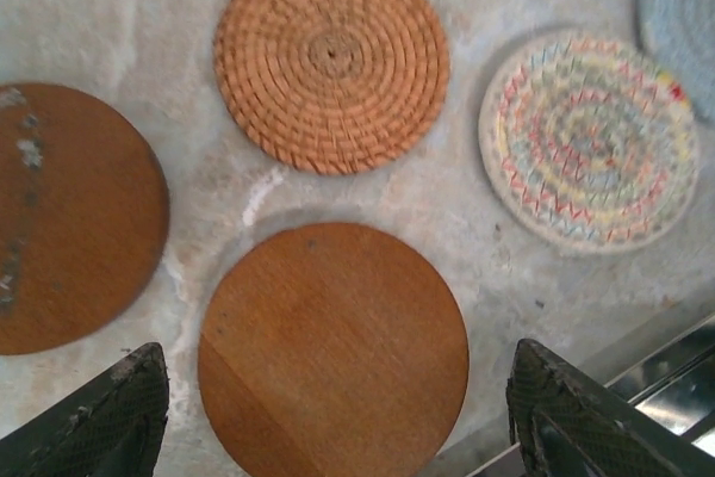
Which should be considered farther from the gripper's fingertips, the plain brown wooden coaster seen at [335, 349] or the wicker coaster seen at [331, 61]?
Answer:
The wicker coaster
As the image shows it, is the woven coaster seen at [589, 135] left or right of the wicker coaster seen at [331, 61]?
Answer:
Right
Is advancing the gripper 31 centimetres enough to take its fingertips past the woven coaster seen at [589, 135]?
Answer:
Yes
